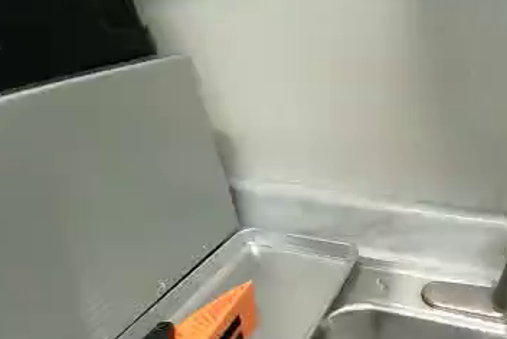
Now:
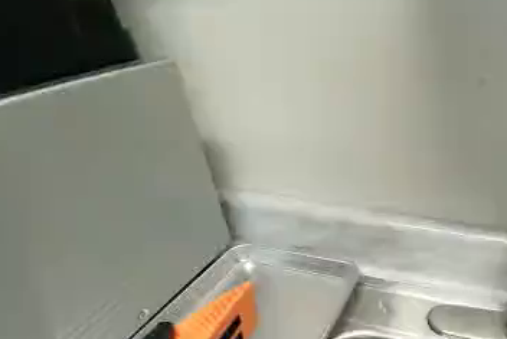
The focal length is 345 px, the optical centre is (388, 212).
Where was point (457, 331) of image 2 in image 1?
[448, 303]
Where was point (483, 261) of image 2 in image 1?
[471, 240]
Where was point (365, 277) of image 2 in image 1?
[362, 258]
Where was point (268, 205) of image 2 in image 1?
[274, 192]
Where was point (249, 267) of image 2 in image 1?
[255, 249]
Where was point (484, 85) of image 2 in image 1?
[472, 78]
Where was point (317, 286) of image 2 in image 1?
[318, 266]
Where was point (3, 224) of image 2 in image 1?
[43, 196]
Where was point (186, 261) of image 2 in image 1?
[199, 241]
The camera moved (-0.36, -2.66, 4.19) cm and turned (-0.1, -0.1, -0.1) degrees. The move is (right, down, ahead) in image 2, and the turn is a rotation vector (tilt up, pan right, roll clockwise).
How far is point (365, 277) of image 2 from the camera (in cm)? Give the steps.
Same point in image 1: (362, 258)
Lens distortion: small
Without the rotation = (362, 258) rotated by (0.1, 0.1, 0.1) degrees = (363, 257)
Disparity in y = 257 - 277 = -20 px
Pixels from centre = 257 - 212 = 45 px
Depth = (focal length · move down - pixels from centre · move ahead) / disparity = (345 · (-2.66) - 45 · 4.19) / (-20) = (-917.7 - 188.55) / (-20) = -1106.25 / (-20) = 55.3 cm
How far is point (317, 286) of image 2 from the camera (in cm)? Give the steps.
Same point in image 1: (318, 266)
Lens distortion: small
Without the rotation = (318, 266) rotated by (0.1, 0.1, 0.1) degrees = (319, 265)
Disparity in y = 265 - 286 = -21 px
Pixels from centre = 265 - 212 = 53 px
Depth = (focal length · move down - pixels from centre · move ahead) / disparity = (345 · (-2.66) - 53 · 4.19) / (-21) = (-917.7 - 222.07) / (-21) = -1139.77 / (-21) = 54.3 cm
